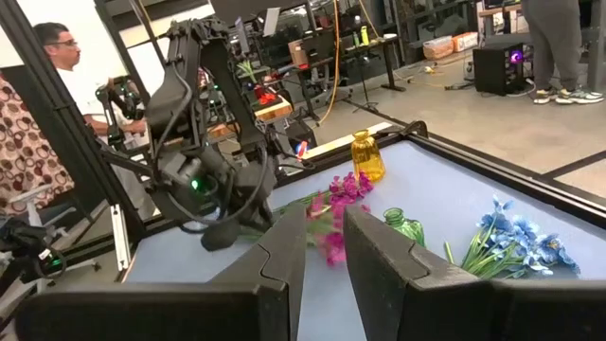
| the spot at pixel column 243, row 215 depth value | 46 centimetres. |
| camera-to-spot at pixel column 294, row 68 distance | 419 centimetres. |
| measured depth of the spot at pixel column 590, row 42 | 248 centimetres. |
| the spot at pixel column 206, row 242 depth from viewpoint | 44 centimetres. |
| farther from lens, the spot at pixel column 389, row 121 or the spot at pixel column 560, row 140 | The spot at pixel column 389, row 121. |
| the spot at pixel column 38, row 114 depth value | 312 centimetres. |
